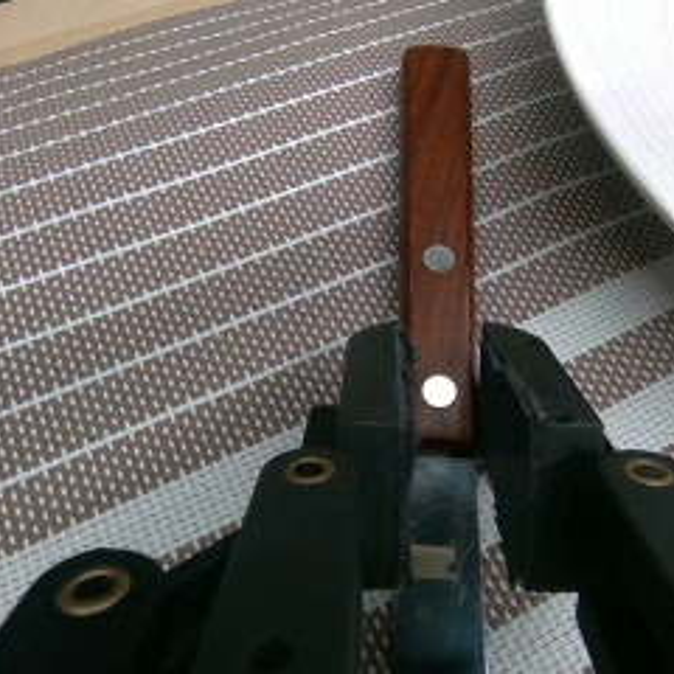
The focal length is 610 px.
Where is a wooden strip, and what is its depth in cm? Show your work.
Location: (439, 245)
Opposite edges: (407, 250), (471, 249)
Apparent size = √((471 - 407)² + (250 - 249)²) = 64 px
Physical size ≈ 1.1 cm
Depth = focal length · physical size / apparent size = 610 · 1.1 / 64 = 10.5 cm
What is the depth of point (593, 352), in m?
0.121
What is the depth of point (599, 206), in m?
0.136
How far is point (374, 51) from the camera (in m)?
0.158
